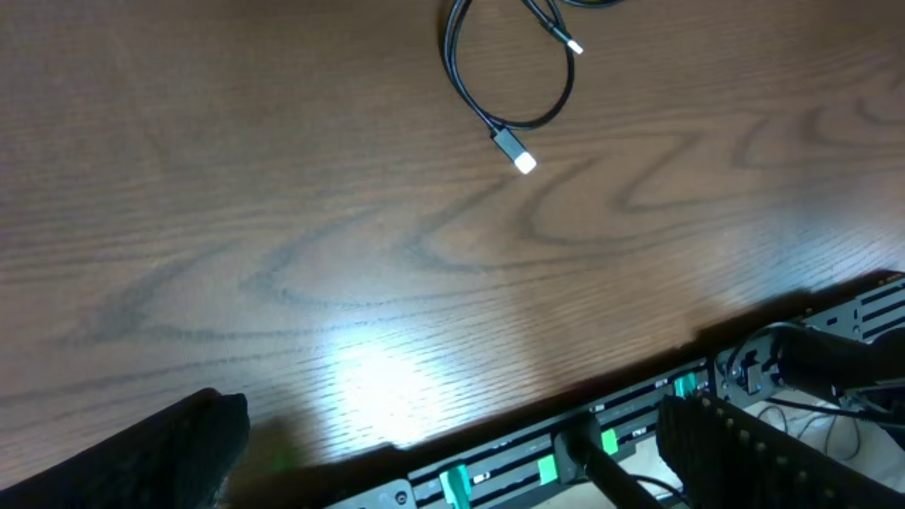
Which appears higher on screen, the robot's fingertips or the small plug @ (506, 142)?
The small plug @ (506, 142).
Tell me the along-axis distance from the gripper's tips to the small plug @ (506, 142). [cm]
29.7 cm.
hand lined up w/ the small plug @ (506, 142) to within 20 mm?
No.
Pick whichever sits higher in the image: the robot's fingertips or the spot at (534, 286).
The spot at (534, 286).
